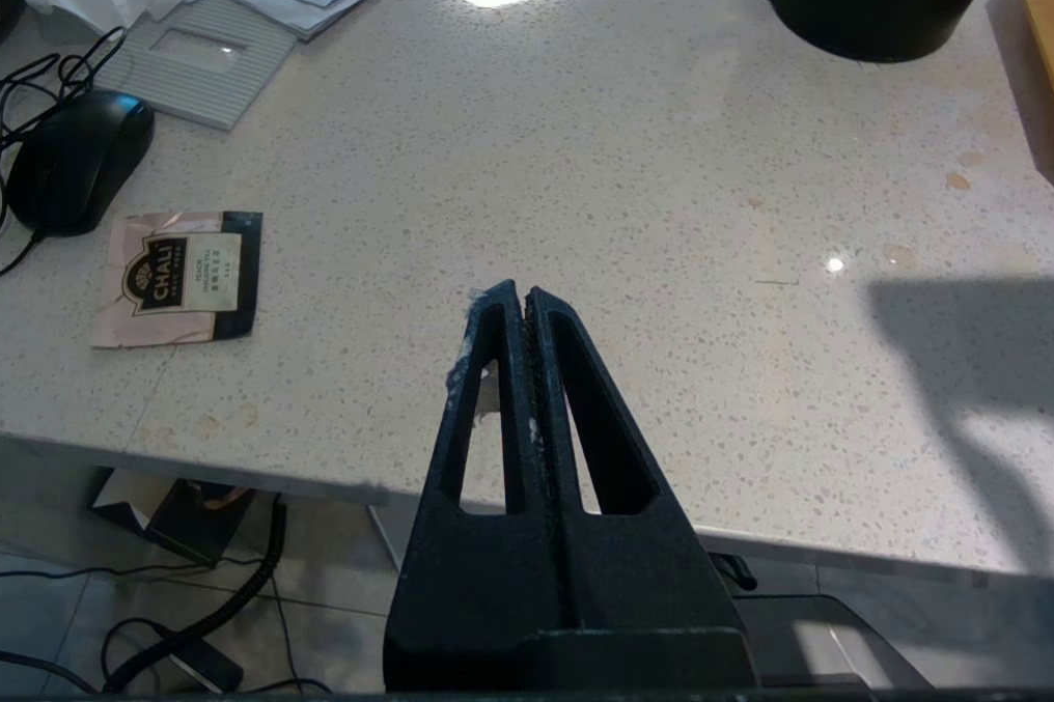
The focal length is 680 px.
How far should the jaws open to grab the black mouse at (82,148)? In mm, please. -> 63
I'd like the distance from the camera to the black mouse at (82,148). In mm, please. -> 411
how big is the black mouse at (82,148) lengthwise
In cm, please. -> 10.4
